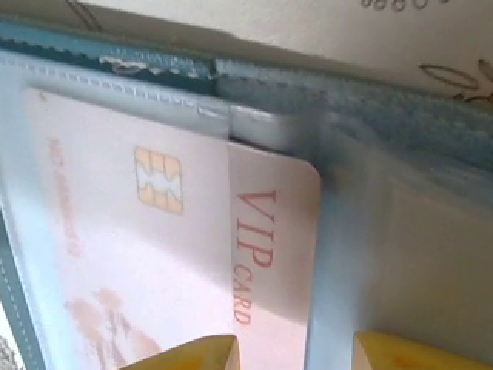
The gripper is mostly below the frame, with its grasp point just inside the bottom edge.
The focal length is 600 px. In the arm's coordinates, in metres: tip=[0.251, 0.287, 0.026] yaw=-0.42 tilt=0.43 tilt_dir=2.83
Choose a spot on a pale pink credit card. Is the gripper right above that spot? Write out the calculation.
Pale pink credit card: at (162, 224)
Going straight down, the gripper lands at: (317, 322)
Error right in the image ≈ -0.029 m
Error up in the image ≈ 0.012 m
Image right, in the arm's axes = (cos(yaw), sin(yaw)) = (cos(-0.42), sin(-0.42)) = (0.913, -0.408)
Image up, in the arm's axes = (-sin(yaw), cos(yaw)) = (0.408, 0.913)
Move = error right × image right + error up × image up = -0.029 × (0.913, -0.408) + 0.012 × (0.408, 0.913) = (-0.022, 0.023) m
New position = tip + move = (0.251, 0.287) + (-0.022, 0.023) = (0.229, 0.310) m
Length of the move = √((-0.022)² + 0.023²) = 0.032 m
Lined up (within 0.02 m)? 0.032 ≥ 0.02, so no
